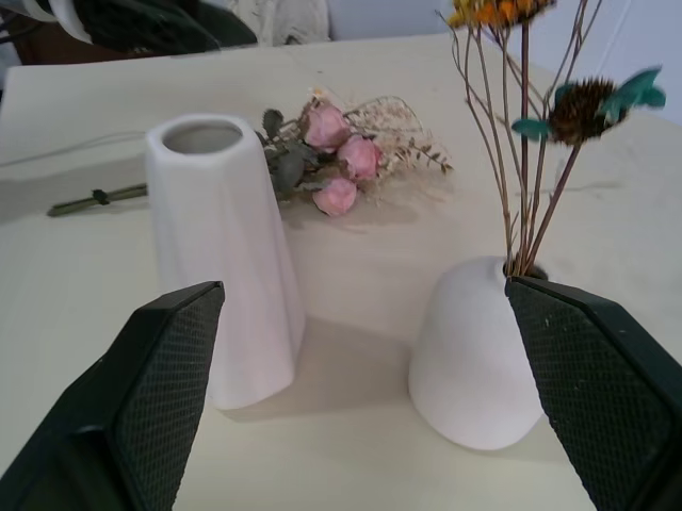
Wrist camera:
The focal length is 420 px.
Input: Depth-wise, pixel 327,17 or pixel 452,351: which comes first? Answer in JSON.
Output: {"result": "pixel 452,351"}
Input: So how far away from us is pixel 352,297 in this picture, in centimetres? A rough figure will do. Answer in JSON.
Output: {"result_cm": 30}
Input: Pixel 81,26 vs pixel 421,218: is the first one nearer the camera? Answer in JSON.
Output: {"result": true}
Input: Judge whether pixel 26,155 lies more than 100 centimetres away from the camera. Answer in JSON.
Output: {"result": false}
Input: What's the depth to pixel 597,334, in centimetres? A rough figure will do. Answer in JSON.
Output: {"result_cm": 7}
